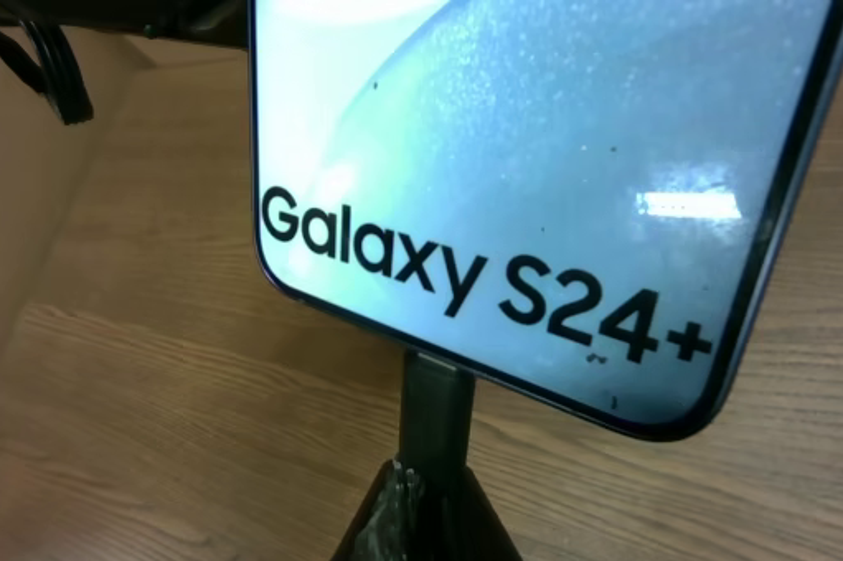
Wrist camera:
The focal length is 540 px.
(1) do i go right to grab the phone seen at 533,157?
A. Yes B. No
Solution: A
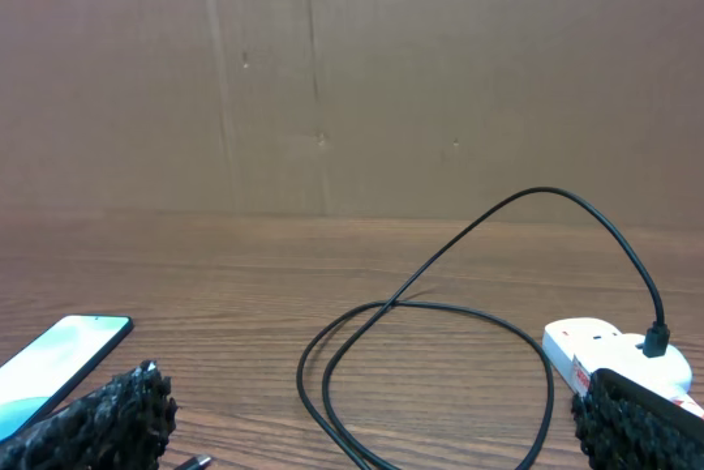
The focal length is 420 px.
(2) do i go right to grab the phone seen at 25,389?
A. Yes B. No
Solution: B
